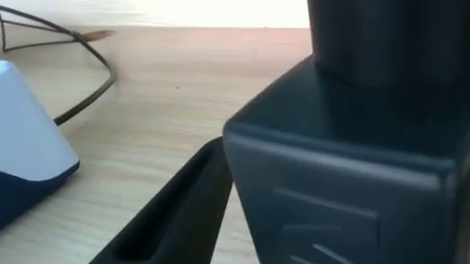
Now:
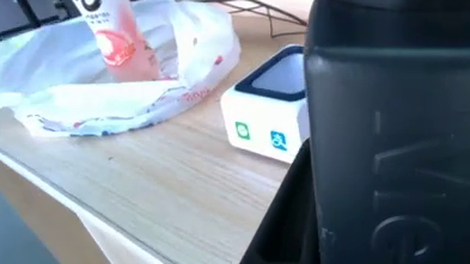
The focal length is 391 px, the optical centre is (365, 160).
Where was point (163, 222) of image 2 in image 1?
out of view
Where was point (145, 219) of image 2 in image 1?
out of view
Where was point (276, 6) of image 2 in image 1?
[22, 7]
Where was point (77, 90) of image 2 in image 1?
out of view
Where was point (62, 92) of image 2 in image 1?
out of view
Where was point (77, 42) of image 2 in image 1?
out of view
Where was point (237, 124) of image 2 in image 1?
out of view
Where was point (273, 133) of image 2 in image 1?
out of view
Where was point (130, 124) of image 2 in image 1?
out of view
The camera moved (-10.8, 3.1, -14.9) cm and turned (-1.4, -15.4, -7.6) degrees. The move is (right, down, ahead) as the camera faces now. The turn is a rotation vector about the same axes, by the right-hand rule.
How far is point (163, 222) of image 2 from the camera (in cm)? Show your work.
Same point in image 1: out of view, so can't triangulate
Depth ≈ 31.4 cm
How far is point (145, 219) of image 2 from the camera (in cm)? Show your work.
Same point in image 1: out of view, so can't triangulate
Depth ≈ 32.1 cm
